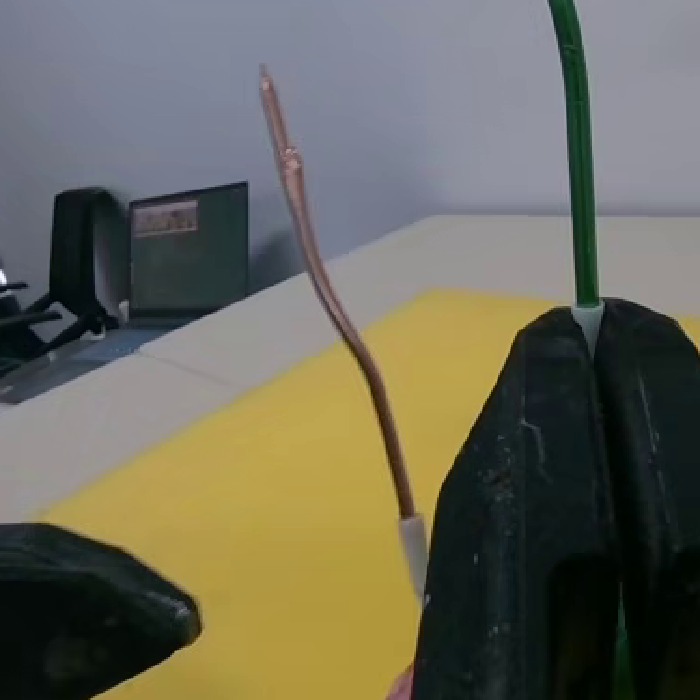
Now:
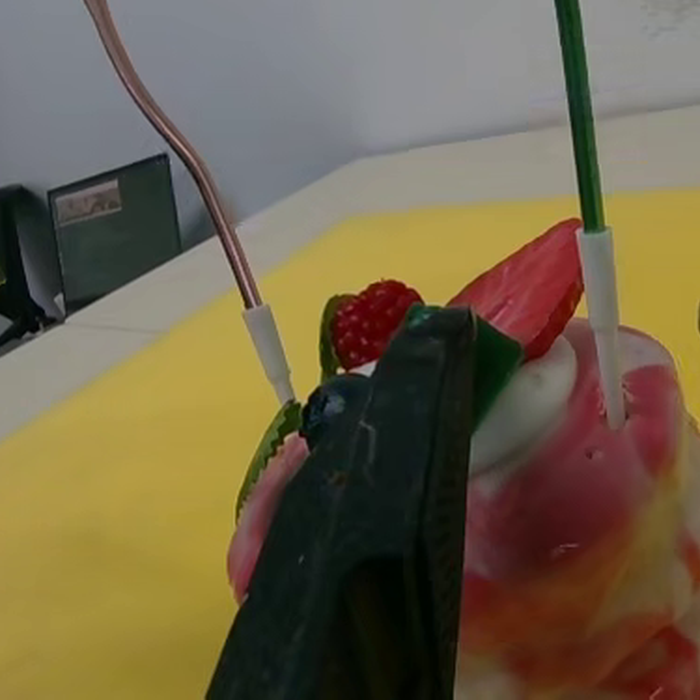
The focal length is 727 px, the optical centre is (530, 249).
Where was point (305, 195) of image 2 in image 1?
[378, 248]
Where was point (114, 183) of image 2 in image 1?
[193, 204]
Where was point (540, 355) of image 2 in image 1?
moved
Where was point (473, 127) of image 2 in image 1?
[551, 203]
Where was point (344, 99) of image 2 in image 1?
[427, 157]
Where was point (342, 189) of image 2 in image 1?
[416, 249]
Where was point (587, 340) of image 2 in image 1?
moved
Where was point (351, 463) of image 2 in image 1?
on the gripper
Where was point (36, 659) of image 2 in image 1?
out of view
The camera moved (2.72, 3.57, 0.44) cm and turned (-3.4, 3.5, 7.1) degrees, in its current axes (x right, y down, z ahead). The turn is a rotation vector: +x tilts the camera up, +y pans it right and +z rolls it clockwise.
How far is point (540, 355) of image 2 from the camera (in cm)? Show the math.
Match in image 1: it moved, so can't triangulate
Estimated depth ≈ 12.1 cm
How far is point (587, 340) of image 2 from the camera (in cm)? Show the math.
Match in image 1: it moved, so can't triangulate
Estimated depth ≈ 12.3 cm
